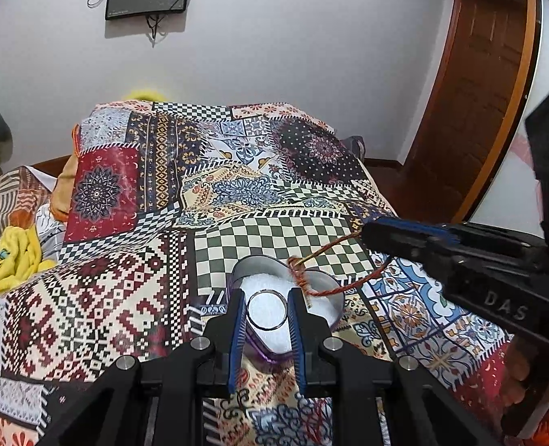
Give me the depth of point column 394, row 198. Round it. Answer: 175 centimeters
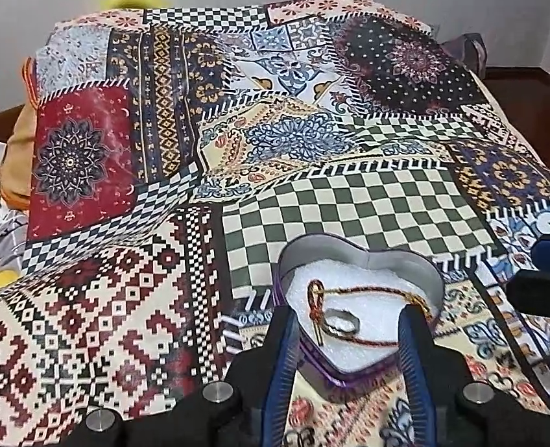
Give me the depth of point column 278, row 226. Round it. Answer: 28 centimeters
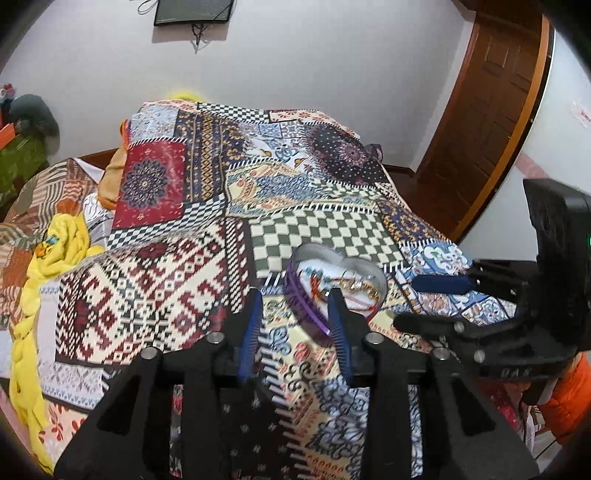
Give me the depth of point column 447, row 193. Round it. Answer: 164 centimeters
